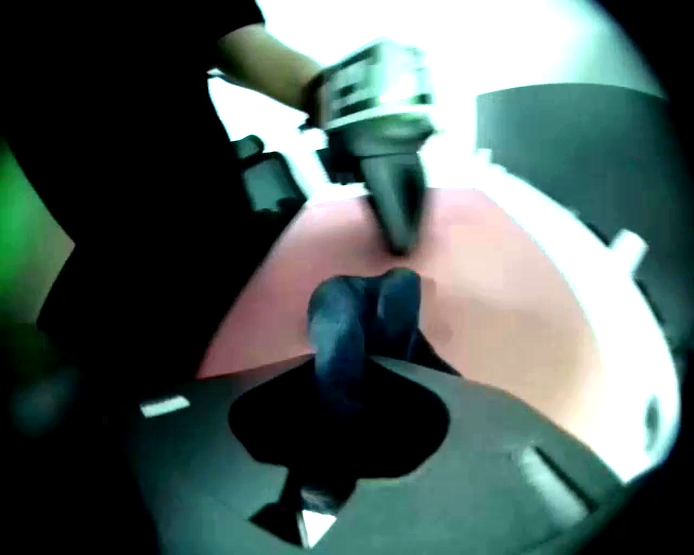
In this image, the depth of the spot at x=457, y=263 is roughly 151 mm.
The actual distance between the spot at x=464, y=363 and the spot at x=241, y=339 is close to 200 mm.
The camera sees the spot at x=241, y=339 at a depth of 149 mm.
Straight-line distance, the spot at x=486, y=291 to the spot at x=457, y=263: 42 mm.
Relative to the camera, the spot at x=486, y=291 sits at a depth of 119 mm.
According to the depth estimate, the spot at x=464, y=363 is 87 mm from the camera.
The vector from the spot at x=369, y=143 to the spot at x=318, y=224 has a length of 209 mm.
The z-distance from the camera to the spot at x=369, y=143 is 117 mm.
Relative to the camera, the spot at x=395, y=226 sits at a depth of 166 mm.
